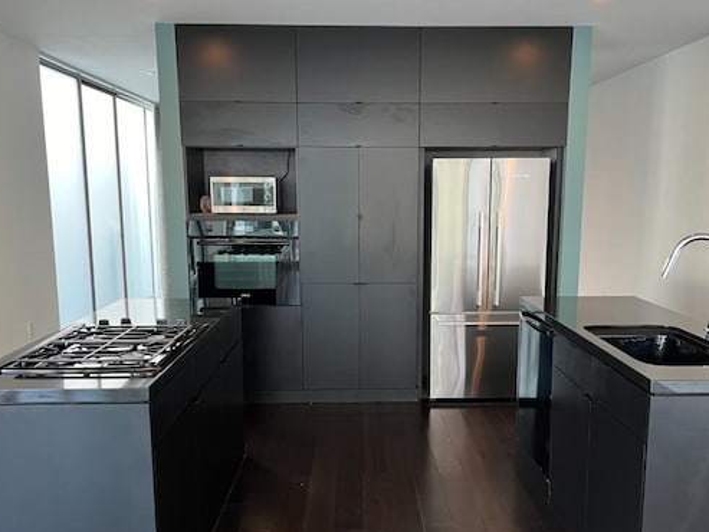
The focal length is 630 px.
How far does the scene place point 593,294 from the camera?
706cm

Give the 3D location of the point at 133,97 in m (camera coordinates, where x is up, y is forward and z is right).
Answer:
(1.98, 7.63, -2.60)

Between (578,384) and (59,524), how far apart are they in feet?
6.50

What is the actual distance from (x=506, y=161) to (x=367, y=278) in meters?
1.29

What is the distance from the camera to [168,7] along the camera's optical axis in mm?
3956

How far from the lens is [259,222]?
4.74 metres

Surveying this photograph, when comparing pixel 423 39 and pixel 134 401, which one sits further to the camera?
pixel 423 39

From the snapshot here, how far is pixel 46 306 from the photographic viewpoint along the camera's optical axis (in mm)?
5156

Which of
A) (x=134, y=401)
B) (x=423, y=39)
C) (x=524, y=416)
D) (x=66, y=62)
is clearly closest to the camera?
(x=134, y=401)

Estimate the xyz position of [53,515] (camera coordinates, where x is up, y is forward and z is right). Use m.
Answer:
(-0.79, 1.98, -0.94)

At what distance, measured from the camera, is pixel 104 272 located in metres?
6.79

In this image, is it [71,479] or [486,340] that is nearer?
[71,479]

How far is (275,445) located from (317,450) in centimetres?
28

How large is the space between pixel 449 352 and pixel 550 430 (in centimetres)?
166

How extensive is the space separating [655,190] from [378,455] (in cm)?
362

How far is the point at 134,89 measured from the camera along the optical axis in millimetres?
7267

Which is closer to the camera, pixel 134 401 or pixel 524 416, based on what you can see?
pixel 134 401

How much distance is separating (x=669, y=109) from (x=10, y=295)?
212 inches

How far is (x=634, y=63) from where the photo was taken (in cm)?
584

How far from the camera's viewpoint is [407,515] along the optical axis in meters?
3.02

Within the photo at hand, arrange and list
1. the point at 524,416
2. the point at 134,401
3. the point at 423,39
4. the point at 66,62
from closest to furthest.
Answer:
the point at 134,401 → the point at 524,416 → the point at 423,39 → the point at 66,62

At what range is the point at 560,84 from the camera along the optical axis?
4.56 metres

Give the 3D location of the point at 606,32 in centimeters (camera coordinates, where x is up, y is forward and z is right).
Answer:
(166, 456, 179)
